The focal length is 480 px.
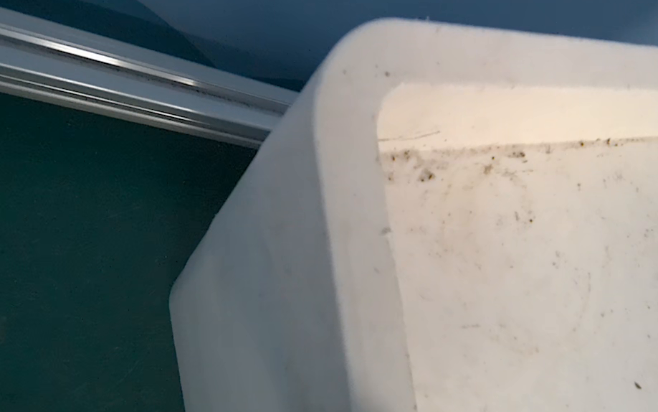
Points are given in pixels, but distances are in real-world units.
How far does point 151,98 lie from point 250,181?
17.8 cm

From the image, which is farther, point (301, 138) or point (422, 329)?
point (422, 329)

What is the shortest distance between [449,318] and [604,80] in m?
0.078

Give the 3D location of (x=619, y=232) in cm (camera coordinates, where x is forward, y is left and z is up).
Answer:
(16.7, -10.9, -1.0)

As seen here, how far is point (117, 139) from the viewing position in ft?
1.145

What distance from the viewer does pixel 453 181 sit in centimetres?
14.4

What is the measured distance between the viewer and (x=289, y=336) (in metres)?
0.117

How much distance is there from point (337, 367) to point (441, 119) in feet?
0.216

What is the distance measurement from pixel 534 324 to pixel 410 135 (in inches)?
2.73

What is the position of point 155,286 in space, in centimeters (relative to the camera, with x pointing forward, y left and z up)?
(33.7, 11.2, -5.0)

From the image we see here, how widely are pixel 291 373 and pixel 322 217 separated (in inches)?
1.67

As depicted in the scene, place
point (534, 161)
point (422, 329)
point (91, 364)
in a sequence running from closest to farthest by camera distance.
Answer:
1. point (422, 329)
2. point (534, 161)
3. point (91, 364)

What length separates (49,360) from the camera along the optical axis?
30.7cm

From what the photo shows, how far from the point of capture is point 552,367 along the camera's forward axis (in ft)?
0.472

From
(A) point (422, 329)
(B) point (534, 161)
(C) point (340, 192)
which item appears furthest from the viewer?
(B) point (534, 161)

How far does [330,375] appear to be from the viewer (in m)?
0.097

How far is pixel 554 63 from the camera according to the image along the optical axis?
12.2cm

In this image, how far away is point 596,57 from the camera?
0.129 meters

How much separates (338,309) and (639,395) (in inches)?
5.15

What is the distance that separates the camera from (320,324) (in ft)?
0.328

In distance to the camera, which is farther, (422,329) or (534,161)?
(534,161)

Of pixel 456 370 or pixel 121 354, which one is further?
pixel 121 354

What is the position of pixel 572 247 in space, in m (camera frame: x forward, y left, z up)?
(0.157, -0.085, -0.014)
